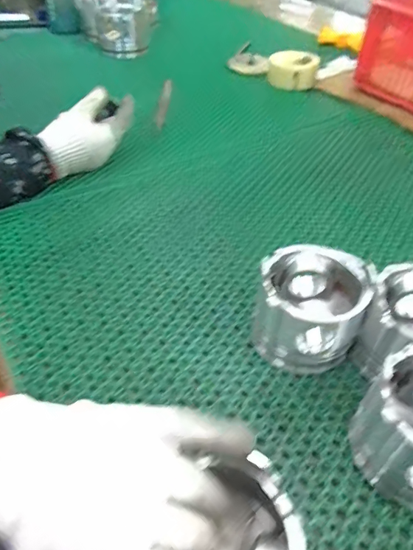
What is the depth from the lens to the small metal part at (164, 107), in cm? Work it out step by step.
Opposite edges: (169, 79), (157, 128)
Physical size parallel to the image plane ~ 9.4 cm
Size in pixels = sqrt((169 - 157)**2 + (128 - 79)**2) = 50 px
Focal length ~ 430 px
Depth = focal length * physical size / size in pixels = 430 * 9.4 / 50 = 80.8 cm
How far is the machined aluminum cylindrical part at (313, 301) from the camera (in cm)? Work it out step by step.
Opposite edges: (312, 244), (312, 374)
Physical size parallel to the image plane ~ 11.8 cm
Size in pixels = 374 - 244 = 130 px
Depth = focal length * physical size / size in pixels = 430 * 11.8 / 130 = 39.0 cm
